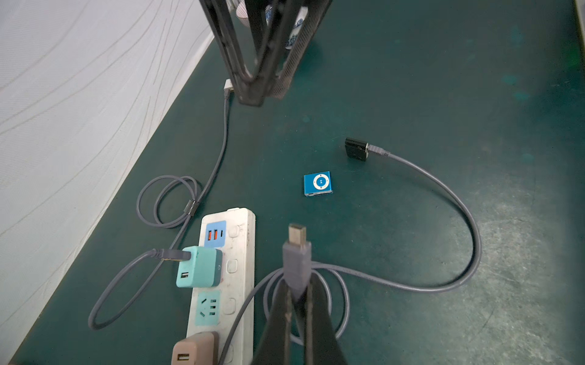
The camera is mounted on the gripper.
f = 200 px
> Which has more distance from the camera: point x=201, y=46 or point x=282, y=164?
point x=201, y=46
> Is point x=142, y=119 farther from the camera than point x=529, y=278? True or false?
True
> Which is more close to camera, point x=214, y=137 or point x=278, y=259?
point x=278, y=259
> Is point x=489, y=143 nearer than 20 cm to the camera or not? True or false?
False
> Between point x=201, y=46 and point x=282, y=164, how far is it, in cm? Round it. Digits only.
50
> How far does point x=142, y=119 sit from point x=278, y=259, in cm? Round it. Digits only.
47
